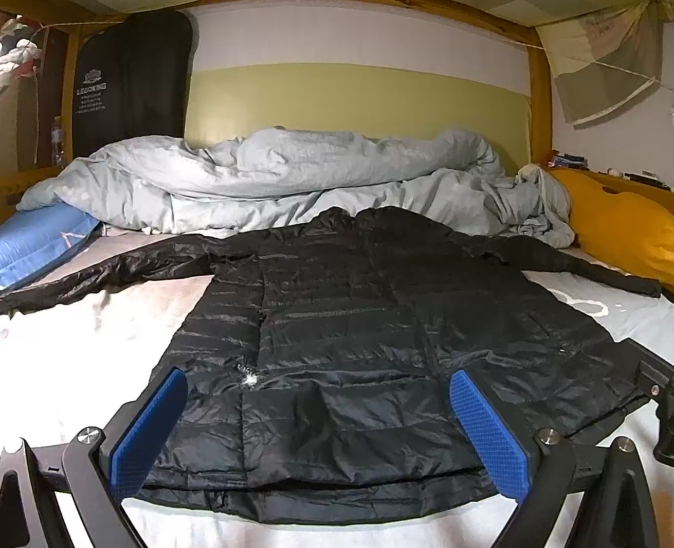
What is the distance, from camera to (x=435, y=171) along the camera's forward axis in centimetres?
85.0

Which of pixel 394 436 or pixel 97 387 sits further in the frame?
pixel 97 387

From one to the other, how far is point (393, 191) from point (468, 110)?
0.680 metres

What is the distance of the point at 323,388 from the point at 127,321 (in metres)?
0.285

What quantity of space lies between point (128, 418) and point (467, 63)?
4.791ft

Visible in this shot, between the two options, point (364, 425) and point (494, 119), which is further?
point (494, 119)

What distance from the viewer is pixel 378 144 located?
82.2 centimetres

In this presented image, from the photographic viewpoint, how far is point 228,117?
1004mm

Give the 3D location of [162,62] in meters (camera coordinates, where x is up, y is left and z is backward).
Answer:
(0.767, 0.616, -0.819)

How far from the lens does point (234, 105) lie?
992 millimetres

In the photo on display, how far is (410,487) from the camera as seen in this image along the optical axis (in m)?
0.162

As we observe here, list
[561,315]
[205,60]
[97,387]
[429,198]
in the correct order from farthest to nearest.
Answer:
[205,60] → [429,198] → [561,315] → [97,387]

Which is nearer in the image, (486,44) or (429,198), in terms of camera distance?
(429,198)

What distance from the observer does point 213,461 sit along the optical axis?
0.165 m

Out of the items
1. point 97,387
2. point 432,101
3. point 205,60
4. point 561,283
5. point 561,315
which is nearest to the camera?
point 97,387

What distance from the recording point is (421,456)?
175 mm

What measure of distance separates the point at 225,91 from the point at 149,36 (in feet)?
1.328

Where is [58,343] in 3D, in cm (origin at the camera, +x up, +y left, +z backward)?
(-8.7, 34.2, -27.0)

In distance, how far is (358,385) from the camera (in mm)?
249

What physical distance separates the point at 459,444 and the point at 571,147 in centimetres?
141.4

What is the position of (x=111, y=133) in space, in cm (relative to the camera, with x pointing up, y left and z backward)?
(54.0, 84.5, -88.3)

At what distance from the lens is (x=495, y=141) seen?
1152 millimetres

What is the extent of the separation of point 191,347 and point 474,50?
1.449 meters
